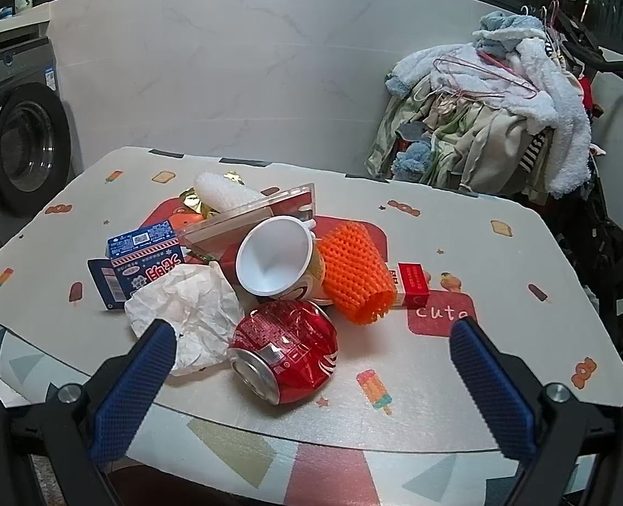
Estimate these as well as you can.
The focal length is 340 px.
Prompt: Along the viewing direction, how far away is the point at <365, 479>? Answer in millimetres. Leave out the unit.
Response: 250

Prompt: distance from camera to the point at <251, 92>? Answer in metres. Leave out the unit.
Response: 1.170

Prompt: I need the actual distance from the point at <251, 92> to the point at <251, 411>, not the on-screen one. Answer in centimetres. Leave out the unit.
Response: 116.8

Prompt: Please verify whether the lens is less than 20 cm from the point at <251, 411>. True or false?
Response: False.

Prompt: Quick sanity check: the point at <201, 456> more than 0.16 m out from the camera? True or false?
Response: True.

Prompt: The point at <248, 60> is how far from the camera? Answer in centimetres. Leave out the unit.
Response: 108.8

